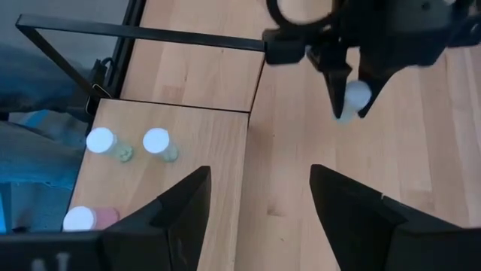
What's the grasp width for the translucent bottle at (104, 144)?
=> Approx. 2.1 centimeters.
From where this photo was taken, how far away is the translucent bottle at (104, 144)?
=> Approx. 24.1 centimeters.
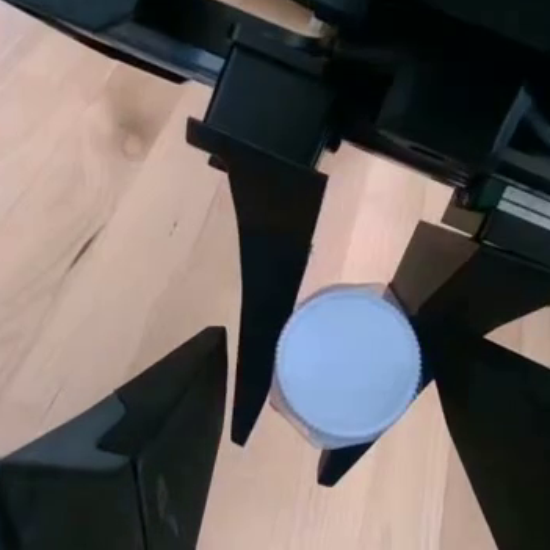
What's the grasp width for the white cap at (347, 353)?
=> Approx. 2.8 centimeters.
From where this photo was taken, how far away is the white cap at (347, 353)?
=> Approx. 9.2 centimeters.
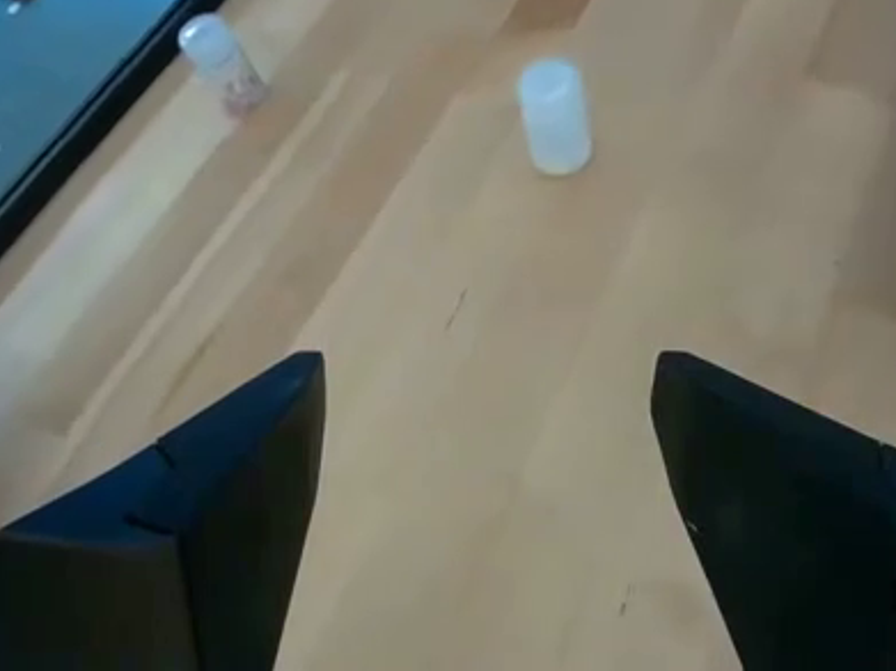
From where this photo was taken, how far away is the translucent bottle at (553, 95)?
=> Approx. 37.0 centimeters.
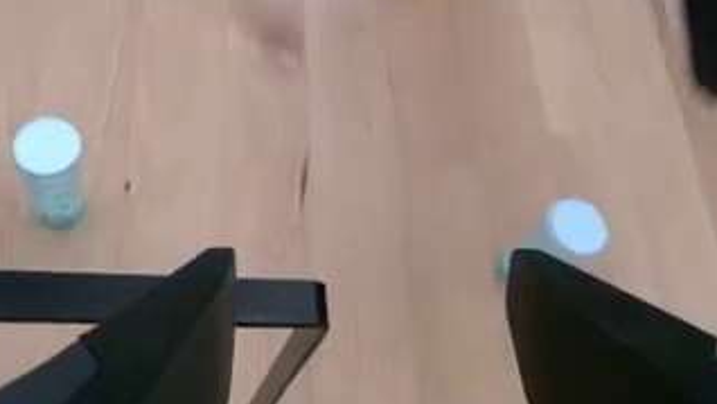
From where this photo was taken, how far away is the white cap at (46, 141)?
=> Approx. 29.7 centimeters.
